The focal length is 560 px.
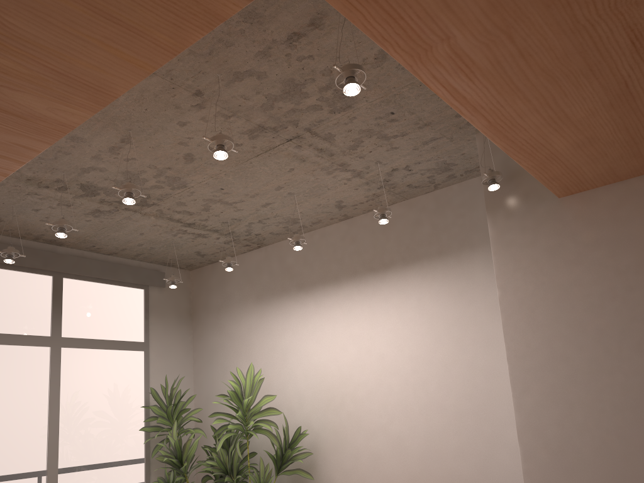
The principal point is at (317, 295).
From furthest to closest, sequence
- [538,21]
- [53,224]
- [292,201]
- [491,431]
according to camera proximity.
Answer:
[292,201] > [491,431] > [53,224] > [538,21]

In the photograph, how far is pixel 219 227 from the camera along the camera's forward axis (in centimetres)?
528

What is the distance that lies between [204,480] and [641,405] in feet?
14.0

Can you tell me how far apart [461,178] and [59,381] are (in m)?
4.08

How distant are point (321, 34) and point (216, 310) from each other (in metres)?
4.12

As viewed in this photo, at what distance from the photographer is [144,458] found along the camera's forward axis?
5789 millimetres

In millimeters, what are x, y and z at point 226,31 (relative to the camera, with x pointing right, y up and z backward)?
(-427, 1240, -2604)

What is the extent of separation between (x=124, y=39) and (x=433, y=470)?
391 centimetres

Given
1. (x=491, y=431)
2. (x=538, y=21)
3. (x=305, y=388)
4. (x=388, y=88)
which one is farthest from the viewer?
(x=305, y=388)

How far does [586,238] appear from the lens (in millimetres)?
3253

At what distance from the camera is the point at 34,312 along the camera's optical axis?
5179mm

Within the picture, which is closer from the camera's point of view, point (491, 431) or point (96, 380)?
point (491, 431)

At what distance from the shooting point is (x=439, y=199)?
470 cm

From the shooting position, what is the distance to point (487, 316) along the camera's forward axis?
432 cm

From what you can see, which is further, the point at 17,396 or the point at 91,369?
the point at 91,369

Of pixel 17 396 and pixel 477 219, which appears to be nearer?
pixel 477 219

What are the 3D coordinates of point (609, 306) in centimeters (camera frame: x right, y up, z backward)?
(165, -6, -313)

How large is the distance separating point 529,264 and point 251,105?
6.37 ft

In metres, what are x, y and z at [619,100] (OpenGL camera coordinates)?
(1.24, 0.80, -2.29)

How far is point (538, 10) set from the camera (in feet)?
5.64

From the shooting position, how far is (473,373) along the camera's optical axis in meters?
4.33

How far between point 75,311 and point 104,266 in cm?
58

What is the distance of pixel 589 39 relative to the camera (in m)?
1.88
